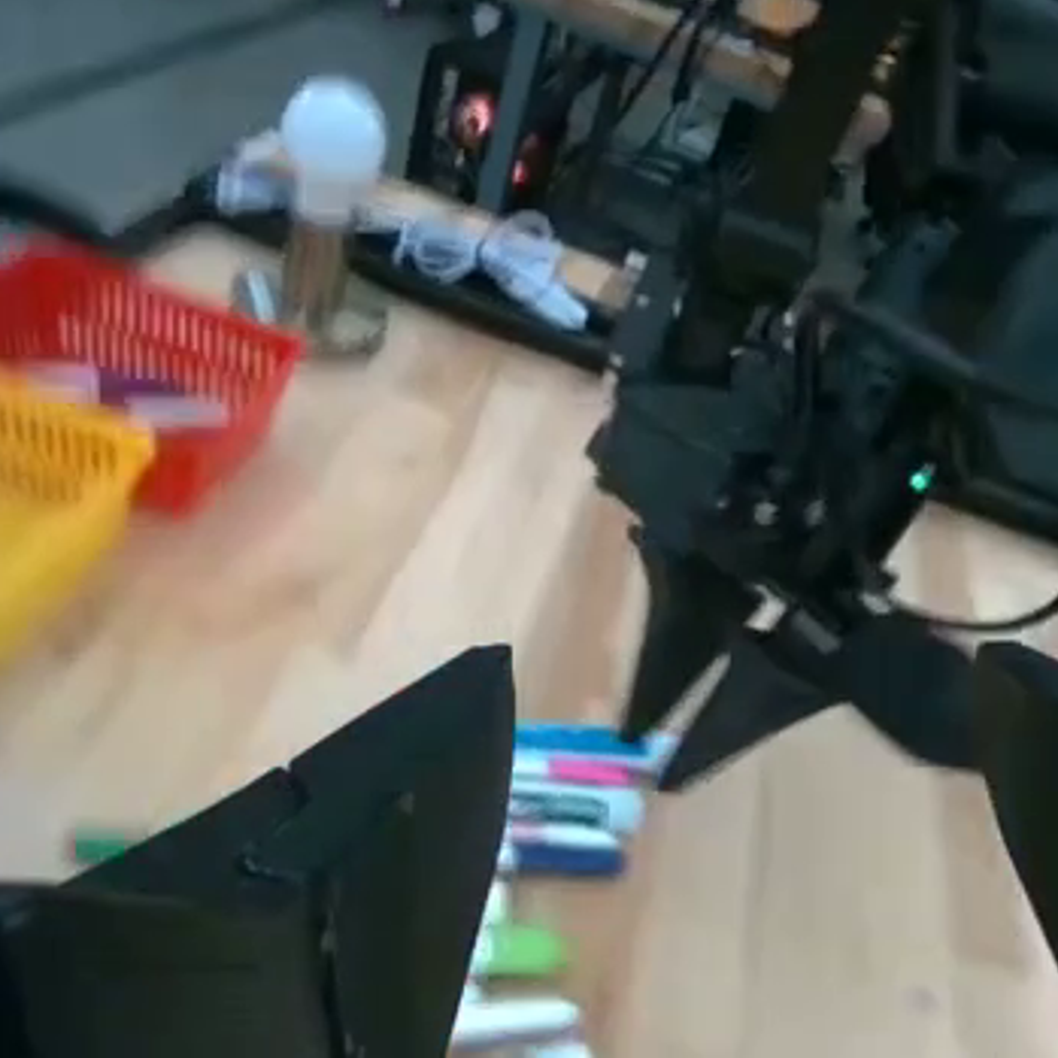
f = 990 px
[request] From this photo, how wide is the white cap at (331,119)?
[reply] 55 mm
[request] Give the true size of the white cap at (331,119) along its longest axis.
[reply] 79 mm
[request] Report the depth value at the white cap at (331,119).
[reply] 545 mm
